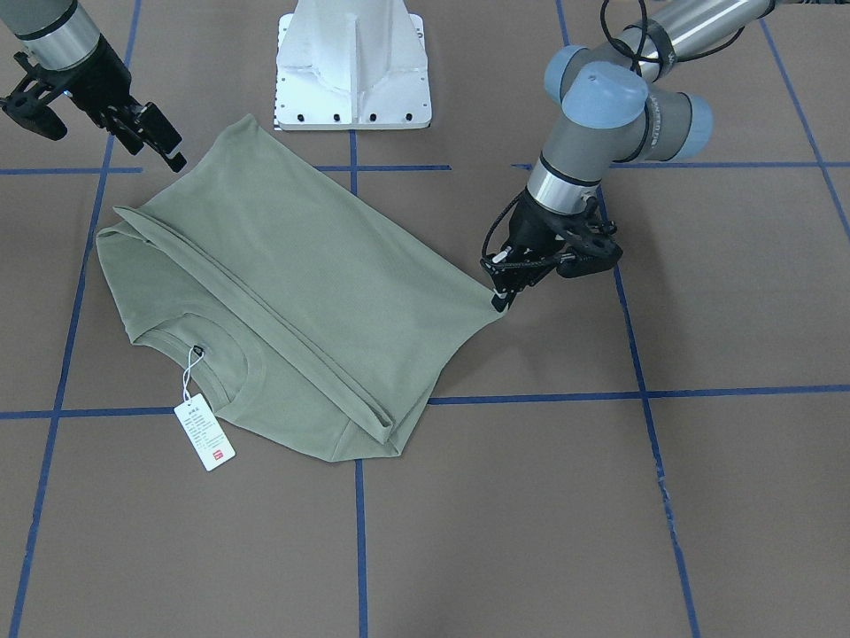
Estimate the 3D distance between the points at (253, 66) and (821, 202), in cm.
99.1
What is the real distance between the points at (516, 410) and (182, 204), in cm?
58.7
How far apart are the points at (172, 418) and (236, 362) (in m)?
0.111
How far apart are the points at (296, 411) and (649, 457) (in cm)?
47.7
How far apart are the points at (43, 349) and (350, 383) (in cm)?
42.7
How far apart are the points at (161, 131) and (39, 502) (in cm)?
48.3
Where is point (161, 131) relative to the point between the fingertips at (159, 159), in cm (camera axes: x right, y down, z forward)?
4.1, -0.8, -9.8
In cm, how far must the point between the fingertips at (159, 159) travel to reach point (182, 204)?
11.6
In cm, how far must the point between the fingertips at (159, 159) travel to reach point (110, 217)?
16.9
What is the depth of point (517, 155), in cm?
102.3
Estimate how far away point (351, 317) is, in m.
0.874
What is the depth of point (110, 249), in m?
0.902
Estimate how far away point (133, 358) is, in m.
0.845
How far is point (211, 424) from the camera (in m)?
0.812
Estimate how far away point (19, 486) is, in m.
0.772
